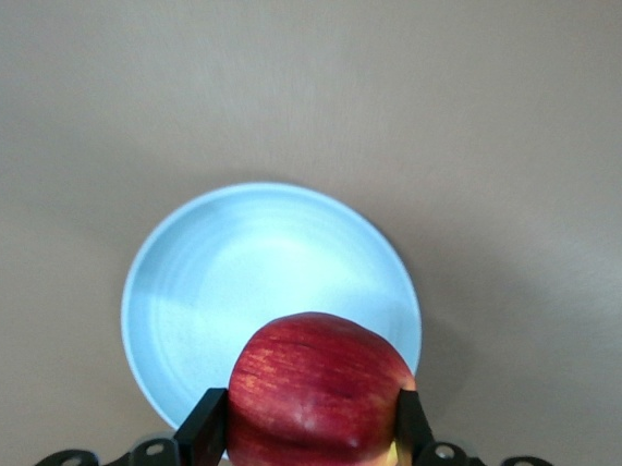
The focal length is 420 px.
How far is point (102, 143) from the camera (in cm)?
28.6
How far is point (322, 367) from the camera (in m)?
0.138
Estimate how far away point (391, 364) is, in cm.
15.2
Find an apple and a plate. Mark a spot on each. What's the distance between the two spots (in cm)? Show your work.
Apple: at (316, 383), depth: about 13.5 cm
Plate: at (251, 255), depth: about 28.8 cm
Offset across the image: about 6.9 cm
Depth offset = 28.8 - 13.5 = 15.3 cm
Straight-line distance = sqrt(offset across the image^2 + depth offset^2) = sqrt(6.9^2 + 15.3^2) = 16.8 cm
